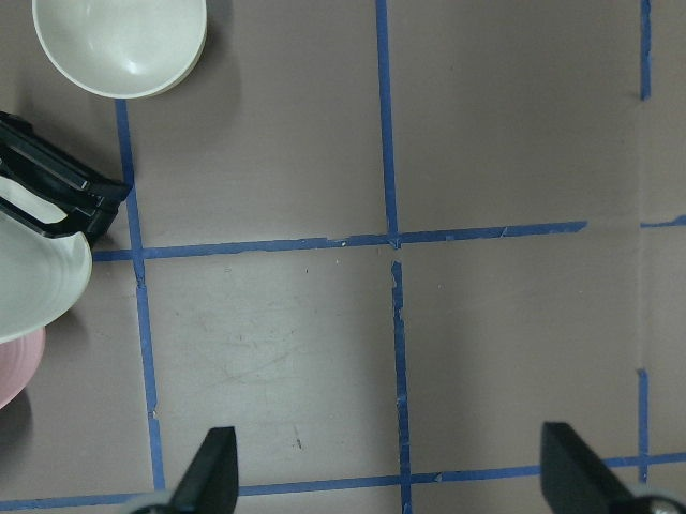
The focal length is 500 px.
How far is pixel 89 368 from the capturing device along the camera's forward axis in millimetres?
472

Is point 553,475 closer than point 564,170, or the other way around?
point 553,475

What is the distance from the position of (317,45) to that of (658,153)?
0.33 m

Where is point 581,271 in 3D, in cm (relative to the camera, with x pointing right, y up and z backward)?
(21.8, -1.5, -47.5)

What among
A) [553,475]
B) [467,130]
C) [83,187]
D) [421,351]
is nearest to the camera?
[553,475]

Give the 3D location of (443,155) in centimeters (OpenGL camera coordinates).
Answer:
(8.3, 9.1, -45.5)

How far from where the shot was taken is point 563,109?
45.1 centimetres

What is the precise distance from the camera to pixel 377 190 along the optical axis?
457mm

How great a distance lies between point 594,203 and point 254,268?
32.1cm

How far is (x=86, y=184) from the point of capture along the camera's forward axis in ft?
1.32

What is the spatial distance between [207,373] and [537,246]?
334 mm

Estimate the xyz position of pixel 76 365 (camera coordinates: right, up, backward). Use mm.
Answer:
(-259, -104, -471)

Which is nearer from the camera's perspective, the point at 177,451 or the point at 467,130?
the point at 467,130

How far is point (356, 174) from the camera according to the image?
1.491 ft

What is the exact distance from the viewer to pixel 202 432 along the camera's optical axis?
48.4 cm

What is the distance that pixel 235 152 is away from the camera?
448mm

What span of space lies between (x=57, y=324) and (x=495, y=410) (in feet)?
1.40

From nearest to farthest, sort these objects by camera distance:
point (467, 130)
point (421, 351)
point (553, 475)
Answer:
point (553, 475) < point (467, 130) < point (421, 351)

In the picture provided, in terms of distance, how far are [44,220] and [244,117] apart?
0.19m

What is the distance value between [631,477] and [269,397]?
37.7cm

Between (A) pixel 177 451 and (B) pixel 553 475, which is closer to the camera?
(B) pixel 553 475

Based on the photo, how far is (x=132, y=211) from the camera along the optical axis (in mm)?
453

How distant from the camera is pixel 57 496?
1.595 ft
